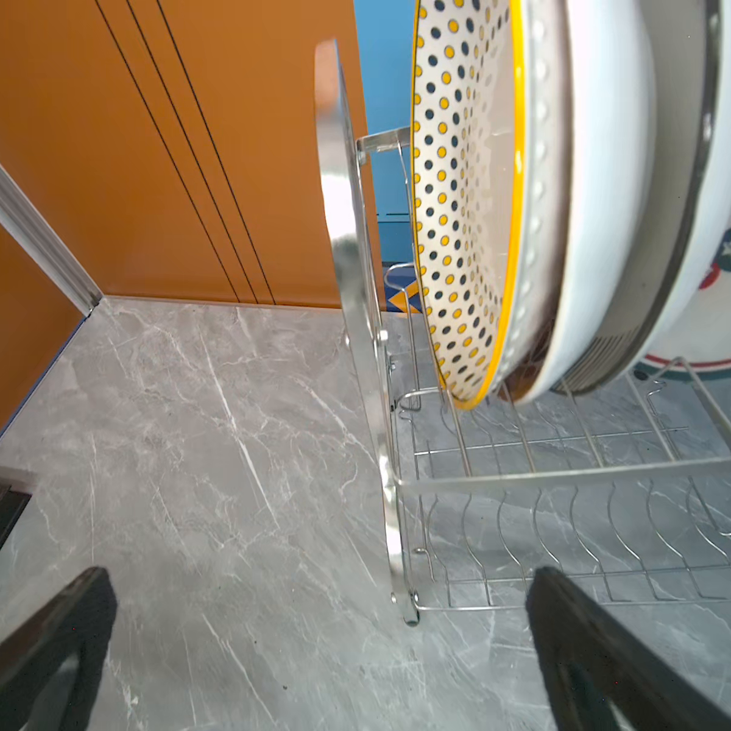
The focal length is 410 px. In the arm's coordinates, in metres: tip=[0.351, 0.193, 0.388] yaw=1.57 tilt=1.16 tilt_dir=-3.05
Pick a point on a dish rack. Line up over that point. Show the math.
Dish rack: pixel (340, 209)
Where the gripper would land: (413, 686)
Error right in the picture ~ 0.008 m (measured parallel to the ground, though from here the point appears left of the landing spot)
Error up in the picture ~ 0.121 m
Picture right, in the arm's axes = (cos(yaw), sin(yaw)) = (cos(1.57), sin(1.57)) = (0.001, 1.000)
Picture up, in the arm's axes = (-sin(yaw), cos(yaw)) = (-1.000, 0.001)
Move = error right * picture right + error up * picture up = 0.008 * (0.001, 1.000) + 0.121 * (-1.000, 0.001) = (-0.121, 0.008) m
Goal = tip + move = (0.351, 0.193) + (-0.121, 0.008) = (0.230, 0.201) m
Distance to move = sqrt((-0.121)**2 + 0.008**2) = 0.121 m
Lined up to begin with (within 0.02 m)? 0.121 >= 0.02, so no
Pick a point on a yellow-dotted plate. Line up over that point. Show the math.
Yellow-dotted plate: pixel (458, 209)
Where the gripper would land: (413, 686)
Error right in the picture ~ 0.073 m
Error up in the picture ~ 0.218 m
Picture right, in the arm's axes = (cos(yaw), sin(yaw)) = (cos(1.57), sin(1.57)) = (0.001, 1.000)
Picture up, in the arm's axes = (-sin(yaw), cos(yaw)) = (-1.000, 0.001)
Move = error right * picture right + error up * picture up = 0.073 * (0.001, 1.000) + 0.218 * (-1.000, 0.001) = (-0.218, 0.073) m
Goal = tip + move = (0.351, 0.193) + (-0.218, 0.073) = (0.133, 0.266) m
Distance to move = sqrt((-0.218)**2 + 0.073**2) = 0.230 m
Lined up to begin with (within 0.02 m)? 0.230 >= 0.02, so no
